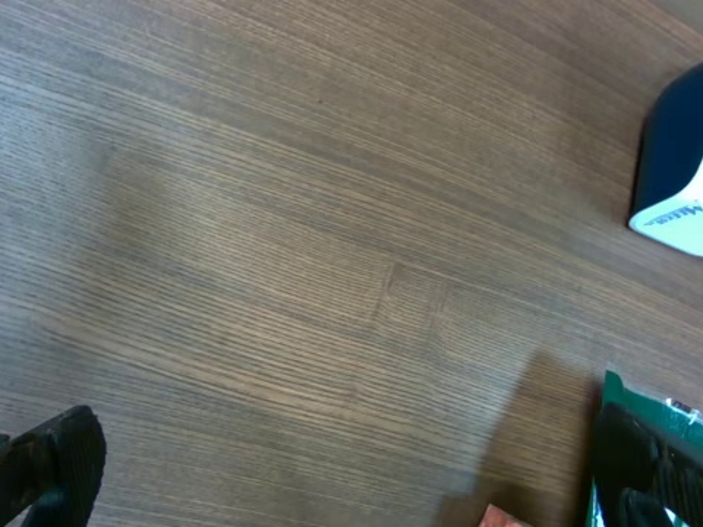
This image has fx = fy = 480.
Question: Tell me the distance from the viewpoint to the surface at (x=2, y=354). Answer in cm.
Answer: 21.8 centimetres

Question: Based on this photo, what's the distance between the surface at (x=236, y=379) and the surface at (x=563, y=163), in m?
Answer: 0.259 metres

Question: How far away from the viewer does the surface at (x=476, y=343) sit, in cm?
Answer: 29.1 centimetres

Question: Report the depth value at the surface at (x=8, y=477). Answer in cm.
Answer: 6.8 centimetres

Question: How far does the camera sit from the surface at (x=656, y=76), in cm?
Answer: 37.0 centimetres

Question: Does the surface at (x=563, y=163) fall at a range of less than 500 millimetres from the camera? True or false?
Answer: True

